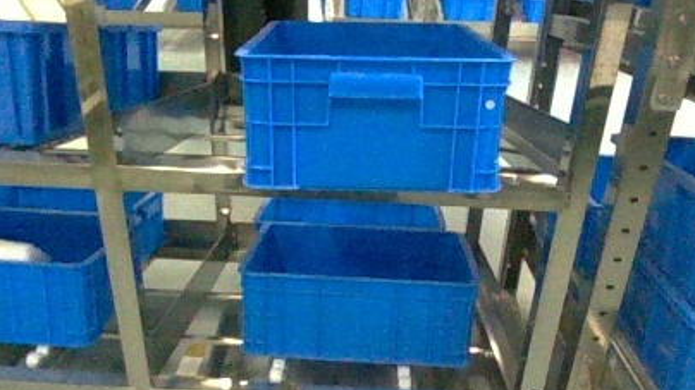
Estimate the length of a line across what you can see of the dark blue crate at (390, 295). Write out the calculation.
True size ≈ 40.5 cm
Endpoints: (244, 289), (476, 300)
Size in pixels = sqrt((476 - 244)^2 + (300 - 289)^2) = 232 px
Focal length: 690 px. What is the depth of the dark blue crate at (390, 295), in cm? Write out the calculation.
Distance = focal length * true size / size in pixels = 690 * 40.5 / 232 = 120.5 cm
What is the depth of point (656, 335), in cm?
110.7
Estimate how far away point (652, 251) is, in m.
1.130
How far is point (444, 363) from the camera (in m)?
1.254
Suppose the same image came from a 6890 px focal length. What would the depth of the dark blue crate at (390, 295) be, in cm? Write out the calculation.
Distance = focal length * true size / size in pixels = 6890 * 40.5 / 232 = 1202.8 cm
